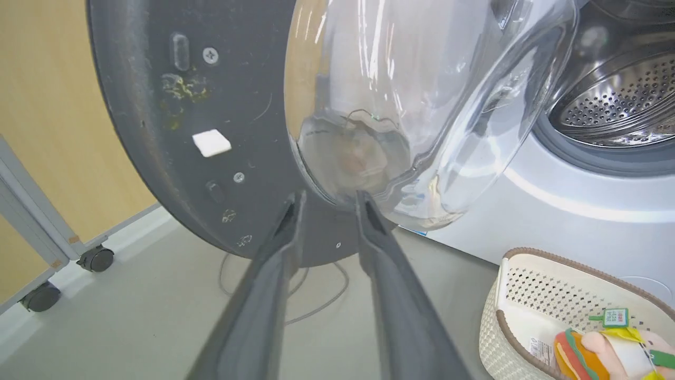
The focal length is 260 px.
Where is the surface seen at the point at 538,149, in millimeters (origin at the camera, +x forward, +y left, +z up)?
(453, -372, 62)

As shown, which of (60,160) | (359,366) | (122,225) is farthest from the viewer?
(122,225)

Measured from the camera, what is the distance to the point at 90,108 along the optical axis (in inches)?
25.60

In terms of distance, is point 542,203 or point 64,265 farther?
point 64,265

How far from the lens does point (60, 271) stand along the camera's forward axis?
675 mm

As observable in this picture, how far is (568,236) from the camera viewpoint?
48.3 centimetres

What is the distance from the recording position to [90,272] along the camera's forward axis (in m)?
0.68

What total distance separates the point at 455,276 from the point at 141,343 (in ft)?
2.32

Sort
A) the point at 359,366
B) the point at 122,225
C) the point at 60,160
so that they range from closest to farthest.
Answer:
the point at 359,366 < the point at 60,160 < the point at 122,225

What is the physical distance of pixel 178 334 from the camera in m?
0.52

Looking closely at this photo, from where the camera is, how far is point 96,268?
2.223 ft

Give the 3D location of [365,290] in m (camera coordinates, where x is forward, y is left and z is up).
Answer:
(0.596, -0.074, -0.248)

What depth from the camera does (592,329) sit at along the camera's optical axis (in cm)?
45.2

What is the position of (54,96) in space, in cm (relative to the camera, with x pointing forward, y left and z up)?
(58.4, 66.8, 21.0)

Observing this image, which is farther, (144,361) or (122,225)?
(122,225)

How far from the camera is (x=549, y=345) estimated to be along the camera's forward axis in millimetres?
476

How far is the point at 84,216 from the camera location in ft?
2.22

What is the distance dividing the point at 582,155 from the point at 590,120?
0.35m

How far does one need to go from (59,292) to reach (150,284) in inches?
9.91

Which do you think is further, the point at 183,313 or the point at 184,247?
the point at 184,247

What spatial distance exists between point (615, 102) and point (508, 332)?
642 mm

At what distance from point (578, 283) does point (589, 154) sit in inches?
9.80

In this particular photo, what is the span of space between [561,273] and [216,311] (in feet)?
2.34
